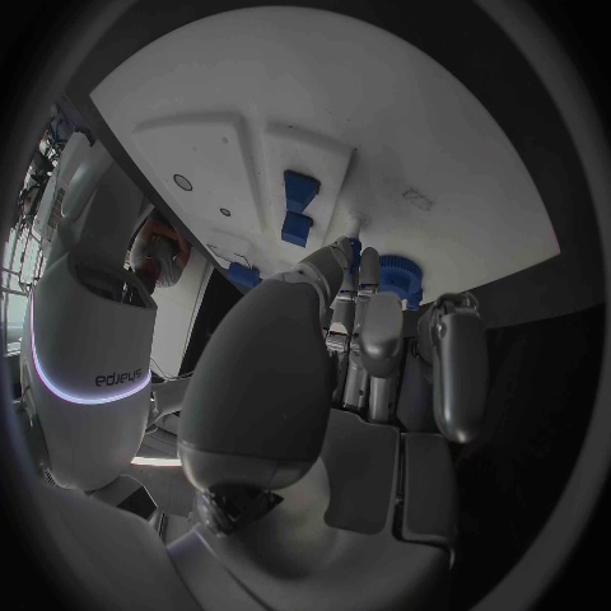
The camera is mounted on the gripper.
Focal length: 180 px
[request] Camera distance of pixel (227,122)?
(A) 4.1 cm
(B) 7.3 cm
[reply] B
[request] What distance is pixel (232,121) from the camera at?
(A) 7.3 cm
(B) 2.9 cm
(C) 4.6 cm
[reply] A
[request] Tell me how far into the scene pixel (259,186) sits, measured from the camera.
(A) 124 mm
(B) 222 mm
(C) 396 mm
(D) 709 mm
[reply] A
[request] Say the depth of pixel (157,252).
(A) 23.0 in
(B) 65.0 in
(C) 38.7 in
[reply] C
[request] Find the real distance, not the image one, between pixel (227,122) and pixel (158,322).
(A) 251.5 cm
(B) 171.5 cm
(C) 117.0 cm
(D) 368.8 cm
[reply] B
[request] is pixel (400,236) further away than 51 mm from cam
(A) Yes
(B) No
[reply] A
